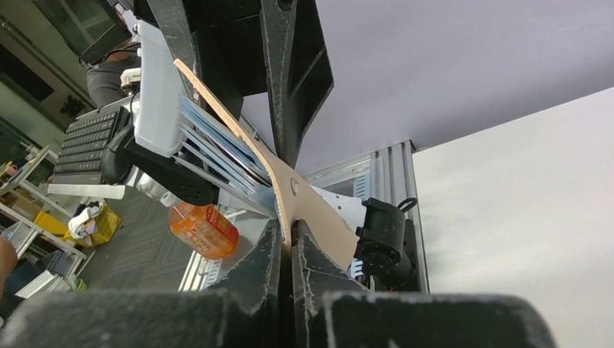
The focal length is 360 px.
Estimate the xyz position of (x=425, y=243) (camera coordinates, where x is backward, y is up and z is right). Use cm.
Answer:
(-59.7, -11.3, 19.3)

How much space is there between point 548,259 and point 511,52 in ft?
1.151

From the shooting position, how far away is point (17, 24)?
13.096 feet

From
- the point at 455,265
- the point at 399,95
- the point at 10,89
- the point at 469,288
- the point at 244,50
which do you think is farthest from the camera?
the point at 10,89

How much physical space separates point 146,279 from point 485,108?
7.900 ft

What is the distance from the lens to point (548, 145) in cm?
59.9

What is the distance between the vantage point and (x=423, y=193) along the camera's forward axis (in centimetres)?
66.7

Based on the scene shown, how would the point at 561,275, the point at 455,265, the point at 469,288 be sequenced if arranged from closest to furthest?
the point at 561,275 → the point at 469,288 → the point at 455,265

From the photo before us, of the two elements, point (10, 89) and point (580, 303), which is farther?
point (10, 89)

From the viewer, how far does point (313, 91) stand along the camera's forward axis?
214mm

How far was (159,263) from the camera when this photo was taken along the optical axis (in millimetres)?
2502

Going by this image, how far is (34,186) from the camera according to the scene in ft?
12.496

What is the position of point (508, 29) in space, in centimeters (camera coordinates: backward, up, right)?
(-60.5, 23.4, 32.6)

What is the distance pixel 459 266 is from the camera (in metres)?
0.541

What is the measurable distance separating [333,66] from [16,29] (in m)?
4.940

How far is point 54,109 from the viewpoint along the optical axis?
14.664 feet

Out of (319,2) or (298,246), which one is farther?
(319,2)

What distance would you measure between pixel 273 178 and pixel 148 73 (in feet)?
0.405

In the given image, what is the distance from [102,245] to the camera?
10.641ft

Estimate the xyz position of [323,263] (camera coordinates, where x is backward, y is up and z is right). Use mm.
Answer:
(-95, -24, 4)

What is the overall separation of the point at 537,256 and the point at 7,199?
4667 mm

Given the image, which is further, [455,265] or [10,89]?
[10,89]

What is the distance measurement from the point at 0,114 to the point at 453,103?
203.70 inches
